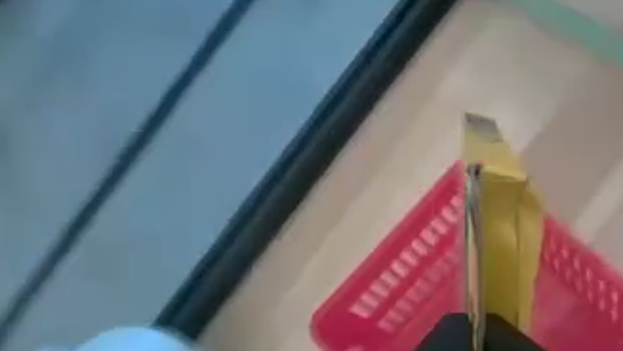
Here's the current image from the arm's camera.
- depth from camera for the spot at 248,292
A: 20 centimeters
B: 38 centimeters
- B
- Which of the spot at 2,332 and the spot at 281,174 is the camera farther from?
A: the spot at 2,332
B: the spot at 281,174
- A
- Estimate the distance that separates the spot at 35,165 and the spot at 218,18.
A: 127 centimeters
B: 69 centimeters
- B
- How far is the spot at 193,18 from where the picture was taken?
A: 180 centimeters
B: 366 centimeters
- A
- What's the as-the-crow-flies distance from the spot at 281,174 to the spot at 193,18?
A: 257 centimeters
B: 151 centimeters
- B
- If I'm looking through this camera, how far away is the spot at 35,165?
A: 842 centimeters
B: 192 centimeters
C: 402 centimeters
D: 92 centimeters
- B
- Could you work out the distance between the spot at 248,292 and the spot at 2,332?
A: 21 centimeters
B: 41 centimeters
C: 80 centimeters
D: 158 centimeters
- D
